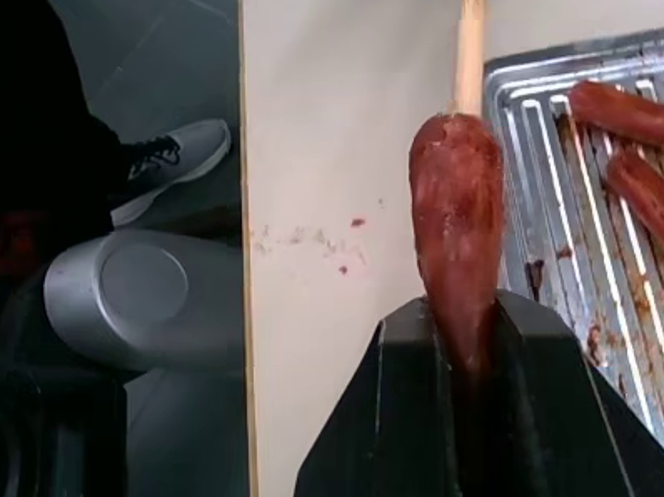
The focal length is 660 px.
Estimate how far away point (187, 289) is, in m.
0.431
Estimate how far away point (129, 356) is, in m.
0.405
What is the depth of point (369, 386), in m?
0.072
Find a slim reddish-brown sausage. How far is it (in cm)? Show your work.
Position in the image: (457, 160)
Edge pixels: (415, 249), (499, 246)
Apparent size = √((499 - 415)² + (249 - 246)²) = 84 px
True size ≈ 1.2 cm
Depth = focal length × true size / apparent size = 660 × 1.2 / 84 = 9.4 cm
